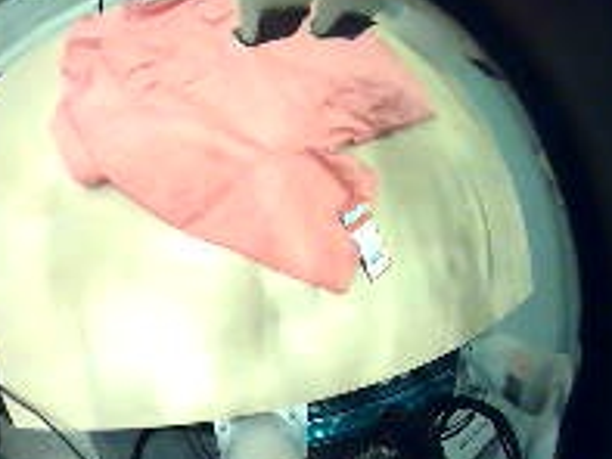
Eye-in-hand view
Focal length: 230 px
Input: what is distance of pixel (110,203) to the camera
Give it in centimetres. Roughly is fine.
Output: 22 centimetres.
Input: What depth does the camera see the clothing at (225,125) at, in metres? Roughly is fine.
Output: 0.27 metres.
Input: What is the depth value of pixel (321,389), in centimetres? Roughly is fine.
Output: 26 centimetres.
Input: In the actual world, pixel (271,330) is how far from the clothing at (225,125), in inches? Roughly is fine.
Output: 10 inches.
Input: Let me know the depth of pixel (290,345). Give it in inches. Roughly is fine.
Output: 10 inches.
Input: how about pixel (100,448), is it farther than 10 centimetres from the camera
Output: Yes.
